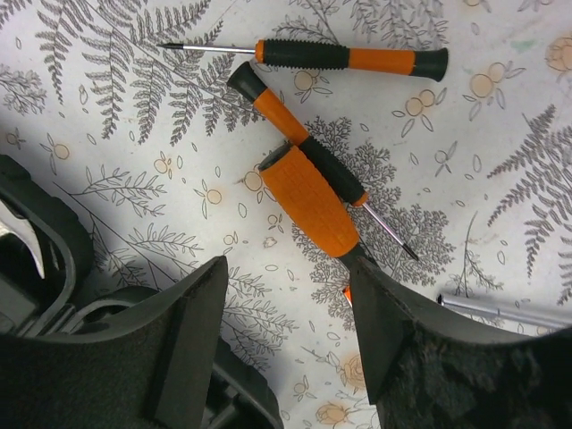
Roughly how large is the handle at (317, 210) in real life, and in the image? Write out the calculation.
Real size ≈ 6.5 cm
Opposite edges: (271, 153), (350, 250)
Size in the image = √((350 - 271)² + (250 - 153)²) = 125 px
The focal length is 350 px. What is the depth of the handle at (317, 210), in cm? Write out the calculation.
Depth = focal length × real size / size in the image = 350 × 6.5 / 125 = 18.2 cm
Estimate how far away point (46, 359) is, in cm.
4.5
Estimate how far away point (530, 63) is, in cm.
18.1
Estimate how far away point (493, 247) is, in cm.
20.5
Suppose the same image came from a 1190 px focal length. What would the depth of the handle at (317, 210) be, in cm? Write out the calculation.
Depth = focal length × real size / size in the image = 1190 × 6.5 / 125 = 61.9 cm
